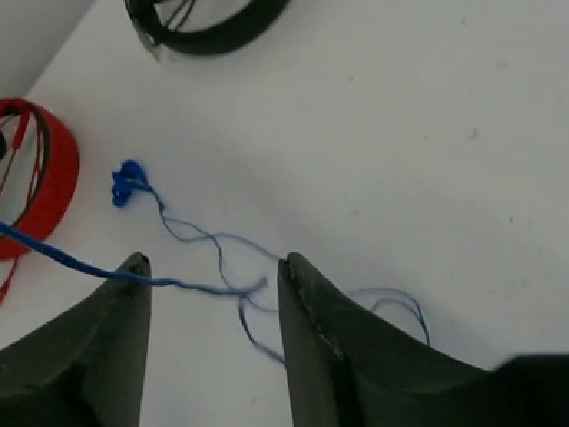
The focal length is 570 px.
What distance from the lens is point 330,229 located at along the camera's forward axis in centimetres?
36.8

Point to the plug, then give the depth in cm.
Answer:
[129, 182], 46.9 cm

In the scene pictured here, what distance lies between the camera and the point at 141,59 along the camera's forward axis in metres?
0.532

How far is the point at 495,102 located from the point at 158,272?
0.261m

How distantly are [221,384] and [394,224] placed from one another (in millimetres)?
151

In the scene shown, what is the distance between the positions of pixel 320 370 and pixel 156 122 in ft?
1.395

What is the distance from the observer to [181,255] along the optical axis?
42.3 centimetres

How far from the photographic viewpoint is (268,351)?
360 millimetres

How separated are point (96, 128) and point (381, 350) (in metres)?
0.498

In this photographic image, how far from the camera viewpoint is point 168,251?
43.0cm

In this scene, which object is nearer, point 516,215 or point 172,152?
point 516,215

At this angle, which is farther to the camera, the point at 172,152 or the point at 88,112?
the point at 88,112

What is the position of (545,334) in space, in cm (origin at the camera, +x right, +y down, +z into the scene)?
(12.5, 5.8, 29.1)

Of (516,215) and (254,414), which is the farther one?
(254,414)

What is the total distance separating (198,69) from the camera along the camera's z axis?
0.485 m

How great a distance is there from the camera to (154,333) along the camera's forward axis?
16.13 inches

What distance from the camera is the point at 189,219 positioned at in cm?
43.1

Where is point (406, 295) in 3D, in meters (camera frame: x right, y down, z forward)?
(0.068, 0.046, 0.330)
